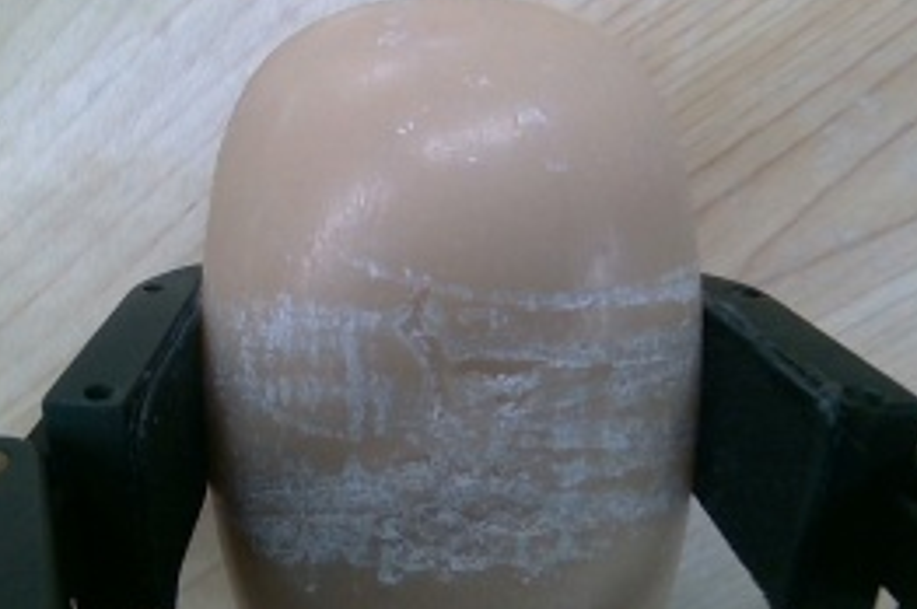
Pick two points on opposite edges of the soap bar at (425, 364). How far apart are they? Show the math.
True size ≈ 4.8 cm
Endpoints: (208, 364), (694, 364)
Size in the image = 694 - 208 = 486 px
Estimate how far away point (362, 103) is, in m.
0.067
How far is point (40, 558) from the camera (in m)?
0.056
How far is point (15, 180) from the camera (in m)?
0.116
